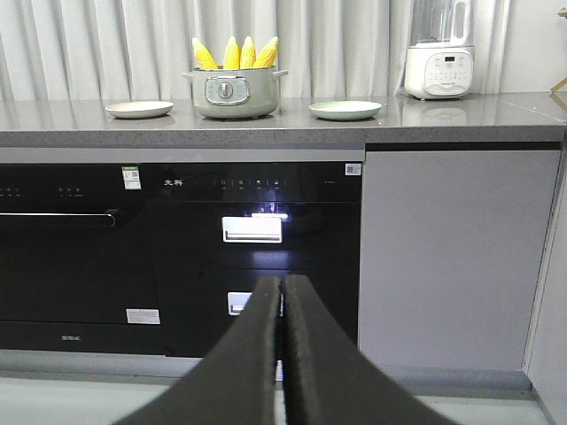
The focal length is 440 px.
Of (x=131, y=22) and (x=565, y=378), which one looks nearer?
(x=565, y=378)

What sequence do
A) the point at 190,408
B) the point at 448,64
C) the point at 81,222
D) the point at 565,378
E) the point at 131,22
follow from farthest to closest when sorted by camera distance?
the point at 131,22 → the point at 448,64 → the point at 81,222 → the point at 565,378 → the point at 190,408

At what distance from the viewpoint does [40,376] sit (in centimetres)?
147.2

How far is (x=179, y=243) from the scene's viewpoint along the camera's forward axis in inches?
49.39

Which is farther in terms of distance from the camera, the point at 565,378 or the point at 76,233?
the point at 76,233

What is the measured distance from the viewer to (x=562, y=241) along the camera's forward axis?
41.50 inches

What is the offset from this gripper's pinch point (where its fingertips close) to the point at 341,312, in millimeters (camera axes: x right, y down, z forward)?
(174, 303, 1176)

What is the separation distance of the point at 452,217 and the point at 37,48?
166.2cm

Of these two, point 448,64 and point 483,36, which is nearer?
point 448,64

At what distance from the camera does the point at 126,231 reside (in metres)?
1.25

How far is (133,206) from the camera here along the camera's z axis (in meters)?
1.22

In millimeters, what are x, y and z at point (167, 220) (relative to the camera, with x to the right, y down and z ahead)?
(-318, 58, 1229)

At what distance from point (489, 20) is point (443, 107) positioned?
448mm

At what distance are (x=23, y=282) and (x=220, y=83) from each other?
825 mm

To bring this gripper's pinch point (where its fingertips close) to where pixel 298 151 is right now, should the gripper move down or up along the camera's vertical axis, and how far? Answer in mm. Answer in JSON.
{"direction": "up", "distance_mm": 151}

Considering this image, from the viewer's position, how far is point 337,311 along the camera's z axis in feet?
4.25

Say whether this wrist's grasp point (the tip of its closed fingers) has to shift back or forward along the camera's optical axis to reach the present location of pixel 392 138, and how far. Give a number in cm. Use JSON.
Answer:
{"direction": "forward", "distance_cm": 94.0}

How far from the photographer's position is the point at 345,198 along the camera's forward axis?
1159 millimetres

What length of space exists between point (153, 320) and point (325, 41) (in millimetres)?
1130

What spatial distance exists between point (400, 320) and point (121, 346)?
866 millimetres

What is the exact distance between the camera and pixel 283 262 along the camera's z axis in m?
1.24

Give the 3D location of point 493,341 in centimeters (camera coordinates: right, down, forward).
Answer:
(59.6, 40.1, 125.0)

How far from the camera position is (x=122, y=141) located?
1.15m

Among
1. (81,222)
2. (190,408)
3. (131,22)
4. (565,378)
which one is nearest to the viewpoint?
(190,408)

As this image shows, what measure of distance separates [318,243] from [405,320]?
336mm

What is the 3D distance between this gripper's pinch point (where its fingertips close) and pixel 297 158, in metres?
1.02

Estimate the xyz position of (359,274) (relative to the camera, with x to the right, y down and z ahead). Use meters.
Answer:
(0.216, 0.213, 1.238)
